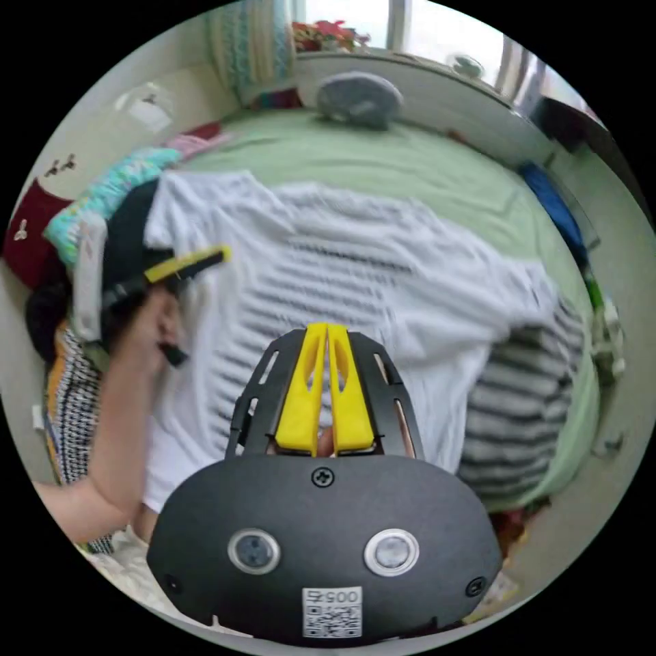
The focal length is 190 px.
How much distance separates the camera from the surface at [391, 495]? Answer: Around 3.9 cm
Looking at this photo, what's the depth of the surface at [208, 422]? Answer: Around 22.6 cm
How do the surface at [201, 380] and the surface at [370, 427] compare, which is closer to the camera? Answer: The surface at [370, 427]
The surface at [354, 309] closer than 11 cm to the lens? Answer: No
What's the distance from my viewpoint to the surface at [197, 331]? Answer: Around 25.7 cm
